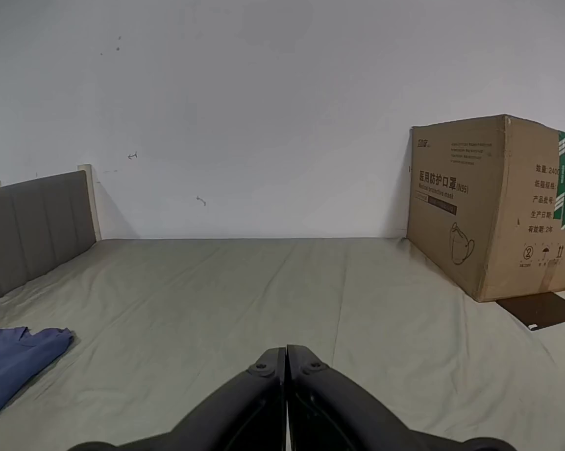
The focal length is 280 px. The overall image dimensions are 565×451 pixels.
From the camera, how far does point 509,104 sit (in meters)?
0.982

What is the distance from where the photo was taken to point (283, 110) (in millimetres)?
1080

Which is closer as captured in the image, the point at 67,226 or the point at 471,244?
the point at 471,244

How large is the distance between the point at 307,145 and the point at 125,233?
0.960 m

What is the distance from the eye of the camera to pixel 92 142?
1133mm

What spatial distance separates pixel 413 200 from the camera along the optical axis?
3.644ft

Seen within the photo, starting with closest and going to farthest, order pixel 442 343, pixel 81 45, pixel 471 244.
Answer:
pixel 442 343 < pixel 471 244 < pixel 81 45

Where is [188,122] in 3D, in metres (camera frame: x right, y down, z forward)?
(-0.404, -0.443, 1.107)

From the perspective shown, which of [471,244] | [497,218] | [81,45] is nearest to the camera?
[497,218]

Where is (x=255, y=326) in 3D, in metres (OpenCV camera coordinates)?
(-0.061, 0.221, 0.581)

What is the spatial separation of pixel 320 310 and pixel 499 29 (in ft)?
5.112

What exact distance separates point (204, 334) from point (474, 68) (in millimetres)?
1480

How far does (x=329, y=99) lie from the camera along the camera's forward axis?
1.059 m

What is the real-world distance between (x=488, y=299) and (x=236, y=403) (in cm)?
81.2

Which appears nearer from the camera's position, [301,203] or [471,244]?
[471,244]

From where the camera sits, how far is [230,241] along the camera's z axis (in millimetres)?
1156

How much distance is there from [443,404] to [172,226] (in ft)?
3.965

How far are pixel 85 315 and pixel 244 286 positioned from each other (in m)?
0.447

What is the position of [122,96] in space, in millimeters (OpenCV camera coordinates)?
(-748, -604, 1077)

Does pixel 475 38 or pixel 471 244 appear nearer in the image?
pixel 471 244

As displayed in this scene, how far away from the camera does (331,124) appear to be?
3.569 ft

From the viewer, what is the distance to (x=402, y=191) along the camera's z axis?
3.757 feet

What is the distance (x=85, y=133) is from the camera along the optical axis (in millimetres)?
1120
